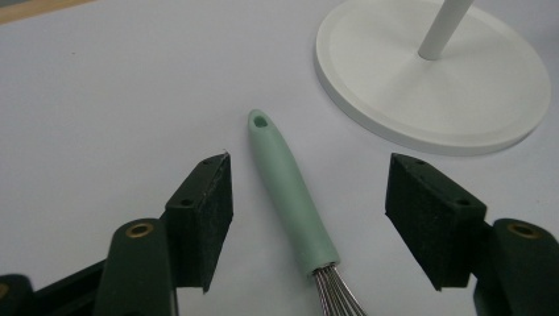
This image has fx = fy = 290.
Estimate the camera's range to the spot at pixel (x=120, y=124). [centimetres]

Maybe 22.8 cm.

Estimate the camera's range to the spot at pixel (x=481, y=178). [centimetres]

Maybe 21.0 cm.

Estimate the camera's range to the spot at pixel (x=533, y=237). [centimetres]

Maybe 6.3 cm.

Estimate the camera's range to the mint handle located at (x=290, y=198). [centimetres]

Maybe 17.6 cm.

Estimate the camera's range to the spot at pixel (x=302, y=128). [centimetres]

Maybe 23.0 cm.

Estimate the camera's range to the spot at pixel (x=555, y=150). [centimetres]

Maybe 22.4 cm.

